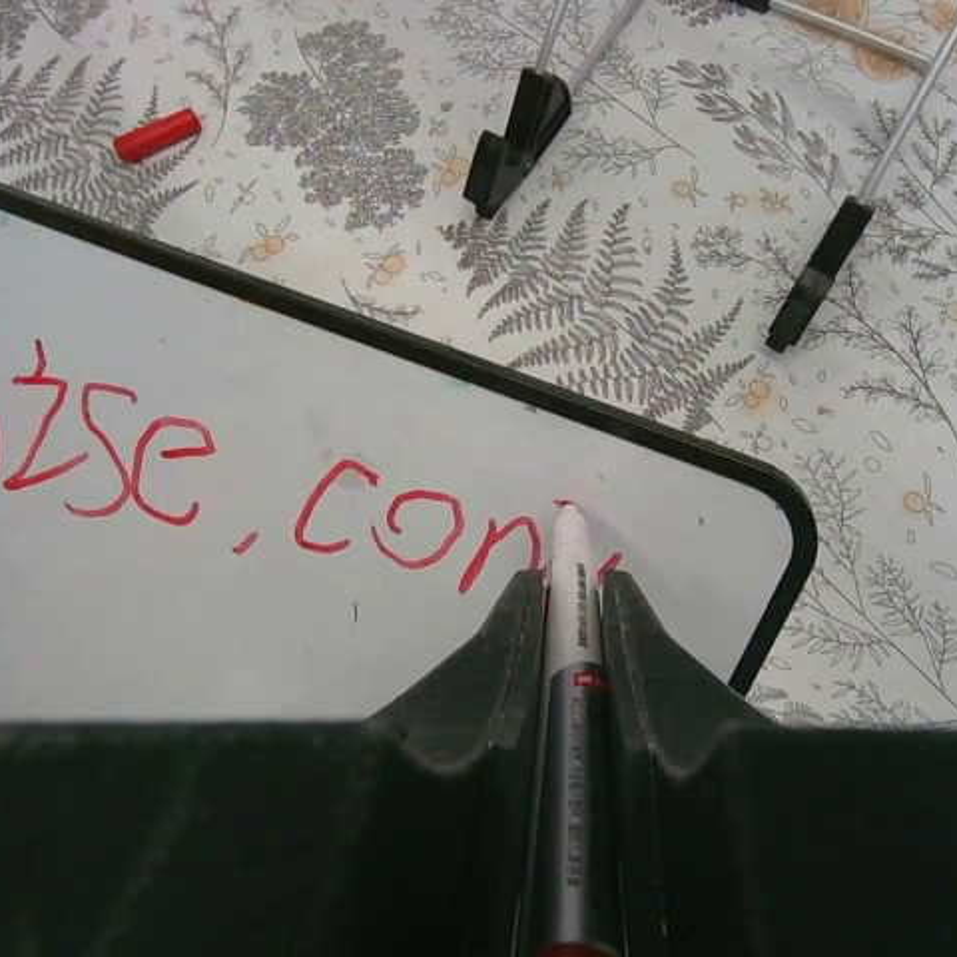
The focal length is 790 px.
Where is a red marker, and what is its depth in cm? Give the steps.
Position in the image: (160, 134)
Edge pixels: (119, 153), (196, 117)
Span in pixels = √((196 − 119)² + (153 − 117)²) = 85 px
Actual span ≈ 4.2 cm
Distance from the camera = focal length × actual span / span in pixels = 790 × 4.2 / 85 = 39.0 cm
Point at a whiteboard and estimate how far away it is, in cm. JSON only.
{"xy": [228, 507], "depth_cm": 21.7}
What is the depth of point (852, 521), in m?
0.316
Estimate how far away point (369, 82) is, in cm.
39.5
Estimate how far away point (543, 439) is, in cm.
19.0
